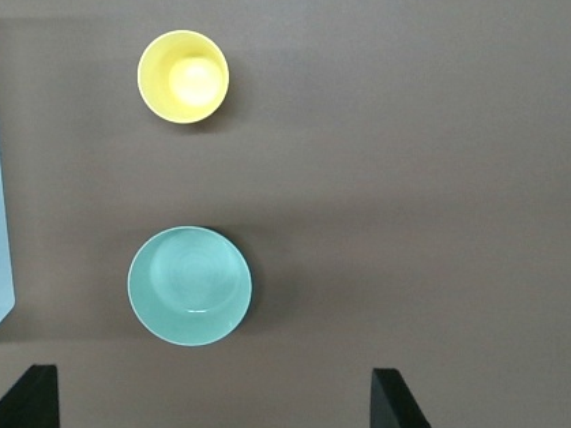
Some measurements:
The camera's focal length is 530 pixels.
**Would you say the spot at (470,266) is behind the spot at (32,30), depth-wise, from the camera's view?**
Yes.

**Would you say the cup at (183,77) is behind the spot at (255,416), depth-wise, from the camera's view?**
No.

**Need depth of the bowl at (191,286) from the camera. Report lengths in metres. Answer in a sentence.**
The z-distance from the camera to the bowl at (191,286) is 0.565 meters.

